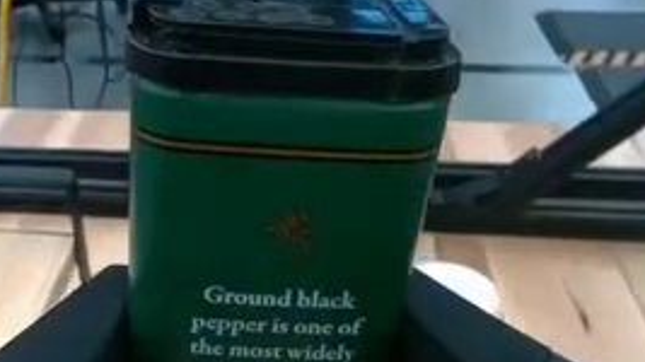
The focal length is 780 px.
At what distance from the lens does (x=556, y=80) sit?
2.533m

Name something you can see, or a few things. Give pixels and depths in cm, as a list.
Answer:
- black square tin [286,201]: 7.4 cm

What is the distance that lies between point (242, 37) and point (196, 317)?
2.9 centimetres

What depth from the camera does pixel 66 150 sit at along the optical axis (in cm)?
65.4

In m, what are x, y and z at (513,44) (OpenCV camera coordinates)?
(0.625, -0.462, 2.774)

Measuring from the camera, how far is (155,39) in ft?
0.222

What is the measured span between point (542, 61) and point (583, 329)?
2.241 m

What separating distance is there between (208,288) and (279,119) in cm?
1.9

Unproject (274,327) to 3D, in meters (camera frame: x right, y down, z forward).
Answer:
(-0.005, 0.015, 0.080)

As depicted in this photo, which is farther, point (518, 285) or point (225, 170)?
point (518, 285)

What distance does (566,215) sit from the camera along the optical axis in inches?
24.27

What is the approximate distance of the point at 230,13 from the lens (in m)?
0.069

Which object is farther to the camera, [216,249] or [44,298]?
[44,298]

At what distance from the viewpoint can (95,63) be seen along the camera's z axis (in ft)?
8.484

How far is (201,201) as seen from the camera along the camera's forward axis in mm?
73

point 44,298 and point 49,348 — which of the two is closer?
point 49,348

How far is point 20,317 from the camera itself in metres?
0.292

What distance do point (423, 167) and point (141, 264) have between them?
2.9cm
